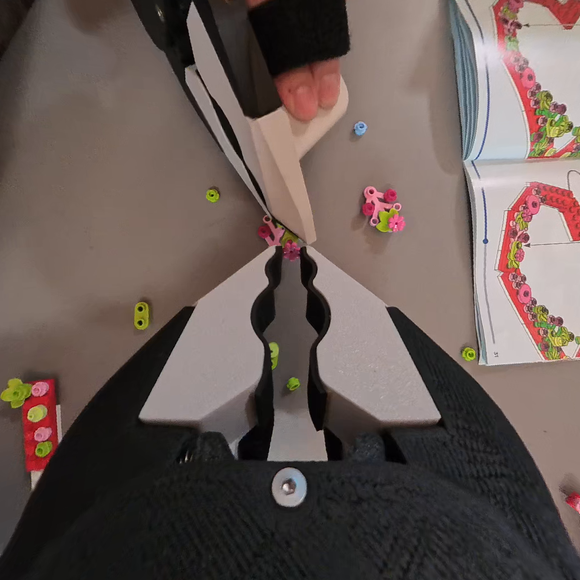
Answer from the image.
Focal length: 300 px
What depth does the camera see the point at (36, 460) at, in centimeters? 17.2 cm.
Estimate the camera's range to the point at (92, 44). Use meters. 0.181 m.
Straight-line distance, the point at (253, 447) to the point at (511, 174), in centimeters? 22.4 cm.
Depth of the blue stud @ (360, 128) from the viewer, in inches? 7.0 in.
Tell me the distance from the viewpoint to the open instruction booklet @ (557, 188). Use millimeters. 177 mm.
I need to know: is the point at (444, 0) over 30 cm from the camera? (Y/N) N.
